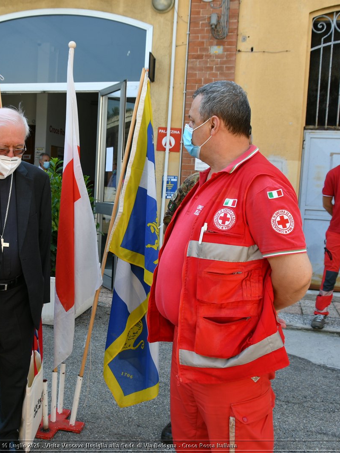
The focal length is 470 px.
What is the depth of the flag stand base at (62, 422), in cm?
324.4
